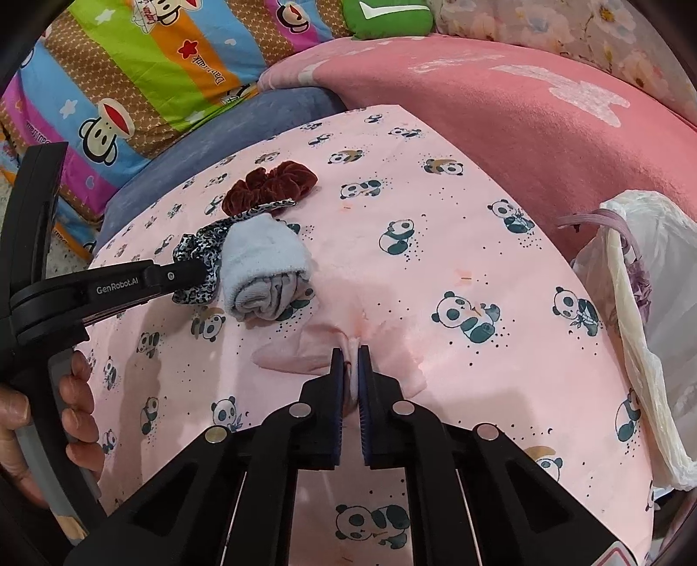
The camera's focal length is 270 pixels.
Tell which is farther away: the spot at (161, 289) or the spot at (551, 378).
spot at (161, 289)
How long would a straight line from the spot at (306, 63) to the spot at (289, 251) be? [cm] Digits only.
75.5
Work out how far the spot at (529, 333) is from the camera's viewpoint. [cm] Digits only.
11.6
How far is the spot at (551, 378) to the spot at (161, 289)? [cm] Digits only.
22.3
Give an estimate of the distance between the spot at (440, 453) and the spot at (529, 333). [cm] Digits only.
9.2
